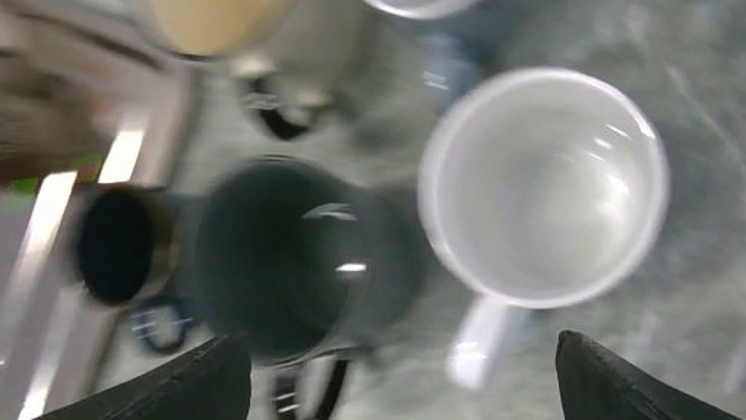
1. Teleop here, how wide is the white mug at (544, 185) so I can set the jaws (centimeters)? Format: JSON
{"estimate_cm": 9.0}
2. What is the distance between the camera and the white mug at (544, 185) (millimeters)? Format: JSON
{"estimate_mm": 298}
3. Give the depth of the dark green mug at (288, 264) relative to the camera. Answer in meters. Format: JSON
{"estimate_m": 0.328}
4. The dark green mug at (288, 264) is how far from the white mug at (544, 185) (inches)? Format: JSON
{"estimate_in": 5.8}
